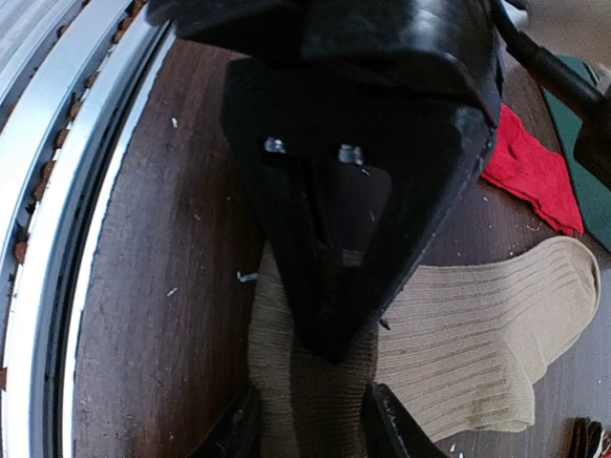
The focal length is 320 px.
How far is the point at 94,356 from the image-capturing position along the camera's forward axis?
0.259 feet

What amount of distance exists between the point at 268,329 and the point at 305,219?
1.54 inches

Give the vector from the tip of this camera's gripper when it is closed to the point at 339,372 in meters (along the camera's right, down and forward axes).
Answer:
(0.008, -0.007, 0.007)

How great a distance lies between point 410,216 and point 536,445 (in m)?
0.217

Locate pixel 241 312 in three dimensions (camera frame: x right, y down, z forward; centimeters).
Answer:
(-2.3, 2.8, 10.3)

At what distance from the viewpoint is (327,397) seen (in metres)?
0.094

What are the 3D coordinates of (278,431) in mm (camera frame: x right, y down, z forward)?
(-10, 63, 85)

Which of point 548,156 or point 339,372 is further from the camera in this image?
point 548,156

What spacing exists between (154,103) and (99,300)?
76 millimetres

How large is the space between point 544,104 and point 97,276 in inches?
18.93

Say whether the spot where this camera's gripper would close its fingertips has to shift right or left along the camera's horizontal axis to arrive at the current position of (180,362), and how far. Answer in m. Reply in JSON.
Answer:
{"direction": "left", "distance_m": 0.042}

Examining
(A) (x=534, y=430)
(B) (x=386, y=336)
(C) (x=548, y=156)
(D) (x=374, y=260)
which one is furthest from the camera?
(C) (x=548, y=156)

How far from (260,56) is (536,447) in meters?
0.262

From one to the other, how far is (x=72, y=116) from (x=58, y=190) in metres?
0.033

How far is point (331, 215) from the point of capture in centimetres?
9.8

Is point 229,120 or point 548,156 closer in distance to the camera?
point 229,120

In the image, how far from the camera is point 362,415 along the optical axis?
84 mm

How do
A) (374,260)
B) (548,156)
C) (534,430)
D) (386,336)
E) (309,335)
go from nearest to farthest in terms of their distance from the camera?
(374,260)
(309,335)
(386,336)
(534,430)
(548,156)

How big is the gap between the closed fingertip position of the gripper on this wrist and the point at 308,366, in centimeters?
1.1

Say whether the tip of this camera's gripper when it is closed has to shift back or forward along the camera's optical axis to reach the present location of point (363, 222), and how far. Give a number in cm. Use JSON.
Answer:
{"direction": "forward", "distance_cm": 4.4}

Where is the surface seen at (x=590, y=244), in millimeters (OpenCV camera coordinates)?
(314, 20, 268)

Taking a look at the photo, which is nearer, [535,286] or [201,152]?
[201,152]

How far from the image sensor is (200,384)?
9.0 centimetres

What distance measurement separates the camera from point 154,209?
0.101 m

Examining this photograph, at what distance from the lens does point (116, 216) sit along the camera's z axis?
9.5cm

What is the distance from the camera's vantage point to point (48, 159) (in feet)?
0.297

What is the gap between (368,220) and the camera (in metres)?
0.137
